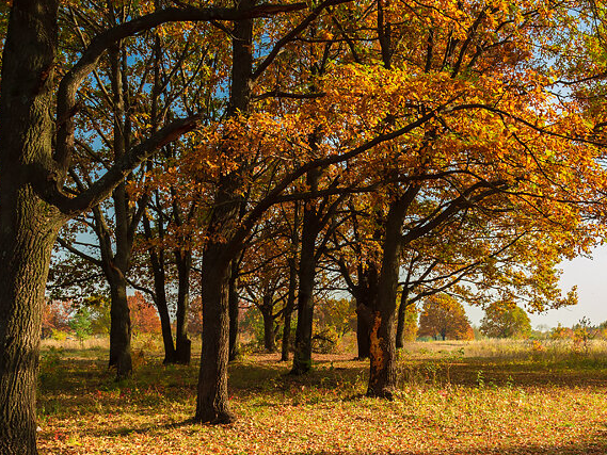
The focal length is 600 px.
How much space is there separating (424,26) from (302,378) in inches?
407

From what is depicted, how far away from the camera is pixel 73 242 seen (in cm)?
2174

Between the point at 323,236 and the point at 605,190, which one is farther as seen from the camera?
the point at 323,236

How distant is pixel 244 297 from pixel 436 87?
65.5 ft

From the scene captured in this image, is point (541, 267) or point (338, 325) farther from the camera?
point (338, 325)

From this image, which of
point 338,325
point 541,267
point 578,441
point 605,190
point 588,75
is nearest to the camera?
point 578,441

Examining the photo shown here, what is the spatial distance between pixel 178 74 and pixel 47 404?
1111 cm

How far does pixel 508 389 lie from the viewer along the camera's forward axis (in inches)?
581

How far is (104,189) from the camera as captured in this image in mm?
7660

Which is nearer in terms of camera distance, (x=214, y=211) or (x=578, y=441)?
(x=578, y=441)

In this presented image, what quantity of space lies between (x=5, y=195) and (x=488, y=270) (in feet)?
63.6

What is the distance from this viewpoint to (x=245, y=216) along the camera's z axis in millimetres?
11550

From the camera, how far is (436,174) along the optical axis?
41.8ft

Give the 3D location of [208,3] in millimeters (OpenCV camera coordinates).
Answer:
(-1794, -4431, 12469)

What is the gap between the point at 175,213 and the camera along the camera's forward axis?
2259 centimetres

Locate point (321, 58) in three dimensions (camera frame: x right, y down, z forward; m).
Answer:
(0.59, -4.62, 16.67)

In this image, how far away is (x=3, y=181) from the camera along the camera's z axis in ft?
26.3

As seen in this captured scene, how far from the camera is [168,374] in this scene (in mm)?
19298

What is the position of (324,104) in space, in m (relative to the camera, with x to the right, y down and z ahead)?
(0.43, -2.12, 10.56)

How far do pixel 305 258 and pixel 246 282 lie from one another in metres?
8.08

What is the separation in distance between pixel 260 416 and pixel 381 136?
624cm

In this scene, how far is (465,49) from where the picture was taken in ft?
44.8

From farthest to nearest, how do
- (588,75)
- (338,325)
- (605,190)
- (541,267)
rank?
(338,325) > (541,267) > (588,75) > (605,190)
